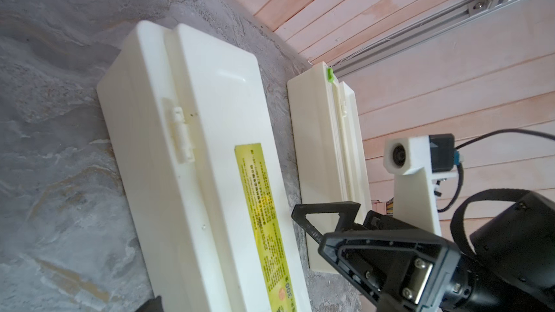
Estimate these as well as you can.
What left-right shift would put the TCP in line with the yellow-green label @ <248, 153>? Maybe 0.013 m left.
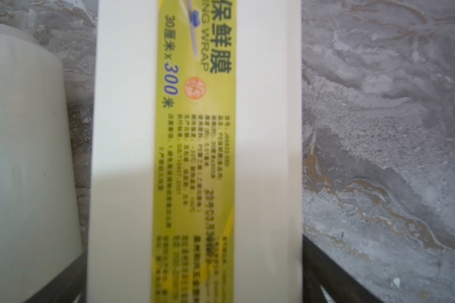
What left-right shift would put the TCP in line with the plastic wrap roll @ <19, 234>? Maybe 0.120 m left.
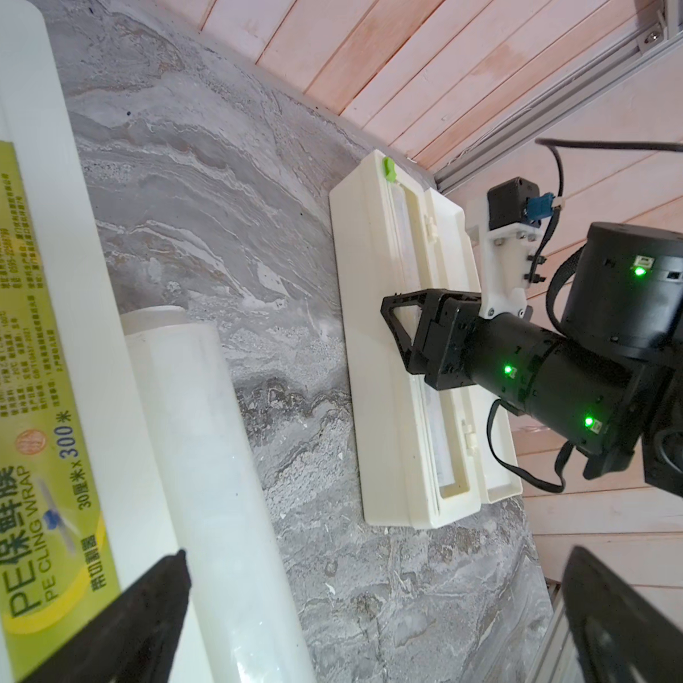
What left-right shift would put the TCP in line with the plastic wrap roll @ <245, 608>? Maybe 0.062 m left.
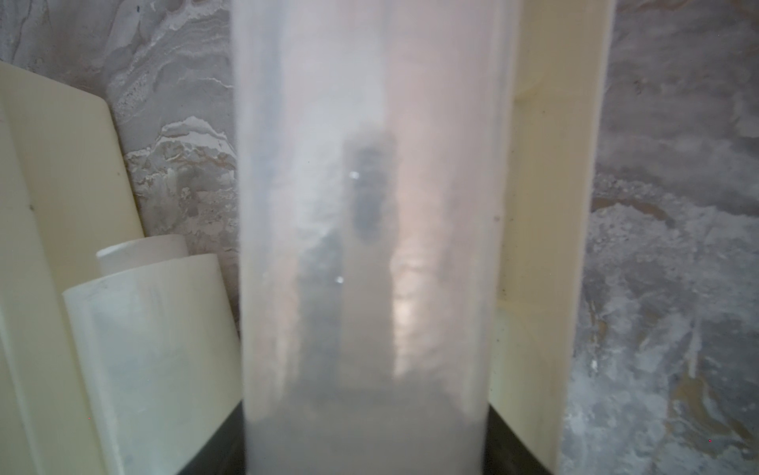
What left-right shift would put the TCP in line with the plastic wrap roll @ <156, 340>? Maybe 0.097 m left.
